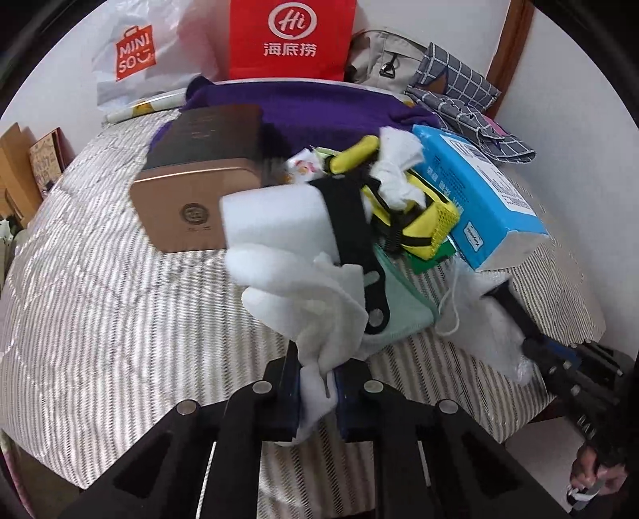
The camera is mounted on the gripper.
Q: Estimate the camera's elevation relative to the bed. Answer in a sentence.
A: The lens's height over the bed is 134 millimetres.
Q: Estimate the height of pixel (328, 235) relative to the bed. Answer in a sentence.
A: Pixel (328, 235) is 46 millimetres above the bed.
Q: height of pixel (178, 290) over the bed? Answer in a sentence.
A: Pixel (178, 290) is 0 millimetres above the bed.
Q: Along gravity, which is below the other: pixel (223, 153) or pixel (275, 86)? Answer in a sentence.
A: The one that's lower is pixel (275, 86).
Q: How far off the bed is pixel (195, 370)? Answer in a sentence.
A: Relative to the bed, the height of pixel (195, 370) is 0 millimetres.
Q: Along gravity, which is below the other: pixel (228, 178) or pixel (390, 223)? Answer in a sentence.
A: The one that's lower is pixel (390, 223).
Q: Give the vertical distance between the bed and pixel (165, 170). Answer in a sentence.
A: Relative to the bed, the height of pixel (165, 170) is 64 millimetres.
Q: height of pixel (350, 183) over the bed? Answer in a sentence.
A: Measured up from the bed, pixel (350, 183) is at 61 millimetres.
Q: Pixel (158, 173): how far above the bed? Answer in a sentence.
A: Relative to the bed, the height of pixel (158, 173) is 64 millimetres.
